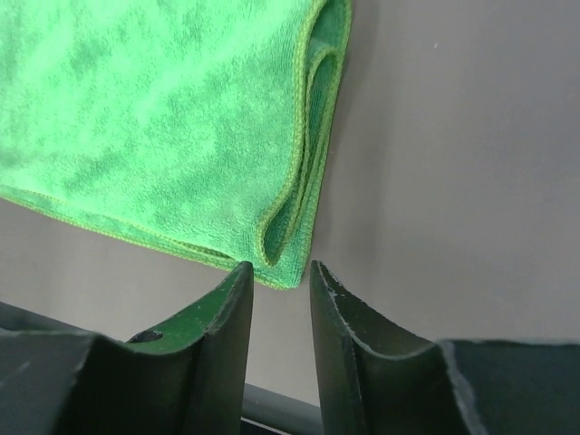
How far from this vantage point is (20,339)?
3.4cm

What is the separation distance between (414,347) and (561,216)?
5.23 inches

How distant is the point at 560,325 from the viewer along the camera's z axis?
6.27 inches

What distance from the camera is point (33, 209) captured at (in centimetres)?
26.2

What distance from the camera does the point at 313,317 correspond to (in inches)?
5.13

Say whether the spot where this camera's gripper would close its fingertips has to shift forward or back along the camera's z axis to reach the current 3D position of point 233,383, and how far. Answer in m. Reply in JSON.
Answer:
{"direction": "back", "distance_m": 0.057}

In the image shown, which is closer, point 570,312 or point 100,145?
point 570,312

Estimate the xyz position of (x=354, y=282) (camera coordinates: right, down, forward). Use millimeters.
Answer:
(35, 33, 189)

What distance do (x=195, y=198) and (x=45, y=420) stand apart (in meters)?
0.182

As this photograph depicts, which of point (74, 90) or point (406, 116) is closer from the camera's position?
point (406, 116)

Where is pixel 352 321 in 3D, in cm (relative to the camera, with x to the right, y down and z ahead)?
(1.5, 2.4, 8.5)

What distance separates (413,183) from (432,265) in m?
0.041

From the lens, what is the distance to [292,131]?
0.176 m

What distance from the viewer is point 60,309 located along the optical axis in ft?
0.876

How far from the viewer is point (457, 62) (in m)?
0.160

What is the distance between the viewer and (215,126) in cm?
19.5

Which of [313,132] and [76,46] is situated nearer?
[313,132]

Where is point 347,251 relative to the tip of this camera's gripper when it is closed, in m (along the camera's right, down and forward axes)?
(0.034, -0.004, 0.039)

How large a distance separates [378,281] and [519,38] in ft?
0.416

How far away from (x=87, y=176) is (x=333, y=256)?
168mm

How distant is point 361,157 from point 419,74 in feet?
0.152

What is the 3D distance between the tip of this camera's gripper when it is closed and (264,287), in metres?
0.062

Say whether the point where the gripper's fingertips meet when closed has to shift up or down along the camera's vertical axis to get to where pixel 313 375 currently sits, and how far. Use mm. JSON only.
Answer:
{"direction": "down", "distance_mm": 69}

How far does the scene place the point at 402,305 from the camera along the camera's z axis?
18.2 centimetres

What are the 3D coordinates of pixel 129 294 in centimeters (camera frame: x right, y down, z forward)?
(-10.9, 5.1, 24.0)

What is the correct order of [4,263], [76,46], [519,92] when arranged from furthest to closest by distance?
[4,263] → [76,46] → [519,92]

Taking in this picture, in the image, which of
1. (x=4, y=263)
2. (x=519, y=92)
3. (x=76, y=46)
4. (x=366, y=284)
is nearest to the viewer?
(x=519, y=92)
